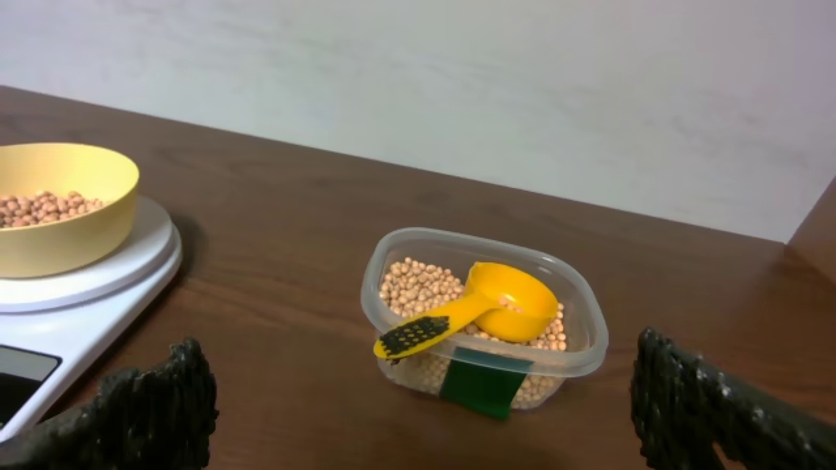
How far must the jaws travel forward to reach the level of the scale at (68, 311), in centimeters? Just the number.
14.7

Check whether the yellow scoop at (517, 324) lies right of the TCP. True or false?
True.

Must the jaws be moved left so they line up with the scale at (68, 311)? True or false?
True.

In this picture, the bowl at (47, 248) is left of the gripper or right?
left

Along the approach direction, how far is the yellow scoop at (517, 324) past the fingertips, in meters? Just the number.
0.149

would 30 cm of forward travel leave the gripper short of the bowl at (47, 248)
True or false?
False.

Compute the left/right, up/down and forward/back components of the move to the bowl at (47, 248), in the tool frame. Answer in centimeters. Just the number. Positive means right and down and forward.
-21.6, 4.0, 14.7

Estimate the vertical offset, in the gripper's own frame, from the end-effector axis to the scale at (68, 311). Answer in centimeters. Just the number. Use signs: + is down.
8.4

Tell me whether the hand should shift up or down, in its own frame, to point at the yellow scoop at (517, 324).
down

